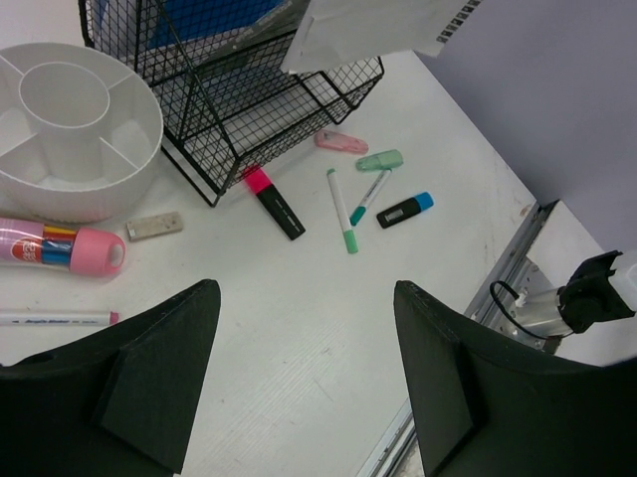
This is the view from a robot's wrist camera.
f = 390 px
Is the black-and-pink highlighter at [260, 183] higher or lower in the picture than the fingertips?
Higher
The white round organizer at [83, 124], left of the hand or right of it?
Left
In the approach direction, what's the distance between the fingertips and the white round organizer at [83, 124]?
21.1 cm
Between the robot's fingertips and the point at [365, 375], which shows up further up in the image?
The robot's fingertips
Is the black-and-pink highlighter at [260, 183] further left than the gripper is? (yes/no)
Yes
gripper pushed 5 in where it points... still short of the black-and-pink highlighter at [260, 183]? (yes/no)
Yes
